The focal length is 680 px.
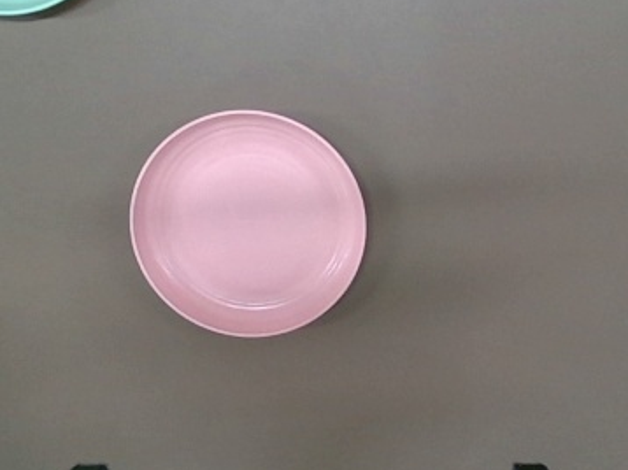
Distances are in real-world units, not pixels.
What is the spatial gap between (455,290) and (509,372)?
99 millimetres

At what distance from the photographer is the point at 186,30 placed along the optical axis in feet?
1.839

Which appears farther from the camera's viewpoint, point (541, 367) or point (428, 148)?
point (541, 367)

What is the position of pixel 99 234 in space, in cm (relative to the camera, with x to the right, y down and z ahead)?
(-18.9, -0.1, 61.2)

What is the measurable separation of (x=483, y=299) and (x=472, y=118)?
0.538 ft

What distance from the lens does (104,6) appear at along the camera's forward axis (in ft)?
1.829

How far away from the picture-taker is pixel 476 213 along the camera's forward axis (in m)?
0.590

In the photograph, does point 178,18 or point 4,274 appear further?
point 4,274

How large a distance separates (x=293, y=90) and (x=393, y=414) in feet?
1.037

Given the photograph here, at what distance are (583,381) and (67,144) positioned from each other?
51.3 centimetres

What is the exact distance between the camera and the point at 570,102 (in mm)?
560

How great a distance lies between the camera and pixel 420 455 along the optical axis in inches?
25.87

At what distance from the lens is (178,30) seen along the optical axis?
1.840 ft

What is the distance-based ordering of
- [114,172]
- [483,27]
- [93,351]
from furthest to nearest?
[93,351] > [114,172] > [483,27]

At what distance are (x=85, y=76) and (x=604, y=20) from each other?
0.433m

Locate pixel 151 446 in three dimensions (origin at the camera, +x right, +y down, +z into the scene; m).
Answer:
(-0.155, 0.203, 0.667)

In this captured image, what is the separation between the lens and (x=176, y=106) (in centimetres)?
57.8

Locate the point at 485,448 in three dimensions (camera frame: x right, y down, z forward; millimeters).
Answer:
(166, 206, 652)

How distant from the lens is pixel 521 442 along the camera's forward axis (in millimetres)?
649

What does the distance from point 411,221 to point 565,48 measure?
0.639ft

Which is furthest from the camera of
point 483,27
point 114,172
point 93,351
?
point 93,351

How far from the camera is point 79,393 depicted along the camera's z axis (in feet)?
2.148

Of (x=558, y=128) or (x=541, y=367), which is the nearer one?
(x=558, y=128)
